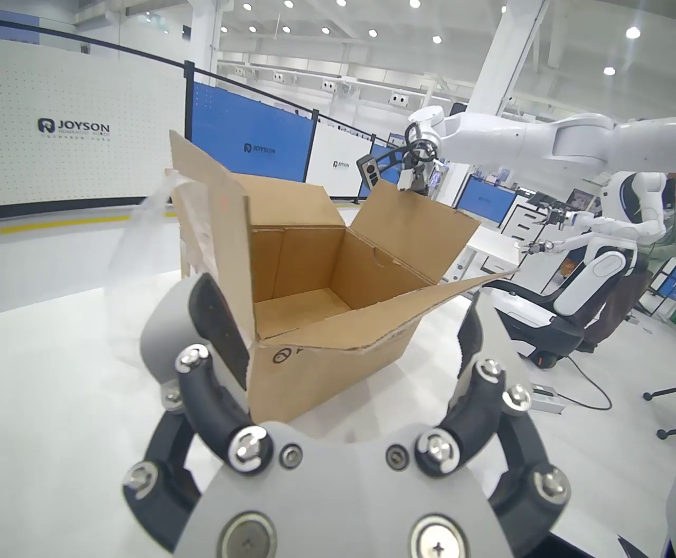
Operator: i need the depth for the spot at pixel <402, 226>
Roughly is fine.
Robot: 0.4 m
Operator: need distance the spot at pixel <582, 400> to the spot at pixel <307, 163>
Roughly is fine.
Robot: 3.4 m
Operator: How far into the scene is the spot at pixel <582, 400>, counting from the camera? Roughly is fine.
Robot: 1.5 m
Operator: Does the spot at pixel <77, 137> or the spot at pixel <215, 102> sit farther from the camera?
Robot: the spot at pixel <215, 102>
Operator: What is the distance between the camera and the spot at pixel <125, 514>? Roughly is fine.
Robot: 0.2 m
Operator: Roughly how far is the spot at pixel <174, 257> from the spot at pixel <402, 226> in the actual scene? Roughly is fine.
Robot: 1.7 m
